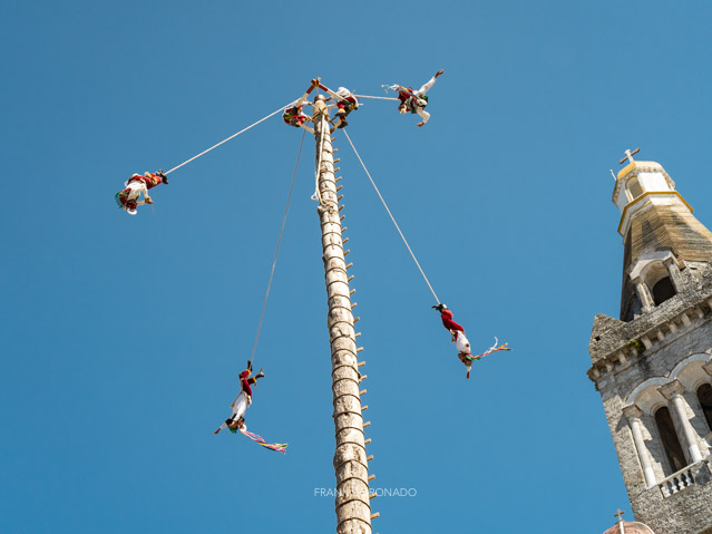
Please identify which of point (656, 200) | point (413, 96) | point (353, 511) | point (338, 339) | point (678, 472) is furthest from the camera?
point (656, 200)

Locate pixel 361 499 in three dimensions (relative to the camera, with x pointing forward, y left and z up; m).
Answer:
(12.28, -0.07, -3.00)

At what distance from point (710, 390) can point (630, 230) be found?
32.9 feet

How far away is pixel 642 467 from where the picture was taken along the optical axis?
2926 cm

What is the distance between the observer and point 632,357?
1270 inches

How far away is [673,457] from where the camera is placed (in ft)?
98.4

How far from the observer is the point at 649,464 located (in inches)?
1149

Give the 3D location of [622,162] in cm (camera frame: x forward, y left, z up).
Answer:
(4400, -1234, 486)

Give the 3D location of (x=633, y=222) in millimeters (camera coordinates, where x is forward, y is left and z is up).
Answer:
(39823, -11639, 1871)

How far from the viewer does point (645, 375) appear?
31549 millimetres

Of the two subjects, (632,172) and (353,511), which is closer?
(353,511)

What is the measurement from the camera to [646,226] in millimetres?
38477

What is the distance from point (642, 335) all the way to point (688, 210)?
10.2 m

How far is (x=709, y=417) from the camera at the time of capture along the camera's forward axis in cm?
3147

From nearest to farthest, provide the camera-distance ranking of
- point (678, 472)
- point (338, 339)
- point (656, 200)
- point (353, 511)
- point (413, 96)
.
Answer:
point (353, 511), point (338, 339), point (413, 96), point (678, 472), point (656, 200)

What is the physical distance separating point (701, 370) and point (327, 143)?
17.6m

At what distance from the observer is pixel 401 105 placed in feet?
67.3

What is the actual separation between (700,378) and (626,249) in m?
9.84

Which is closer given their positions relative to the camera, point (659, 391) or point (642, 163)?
point (659, 391)

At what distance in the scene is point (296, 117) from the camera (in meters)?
19.8

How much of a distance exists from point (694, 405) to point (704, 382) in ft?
3.71

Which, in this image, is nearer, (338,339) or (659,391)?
(338,339)

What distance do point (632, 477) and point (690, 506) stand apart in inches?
97.5
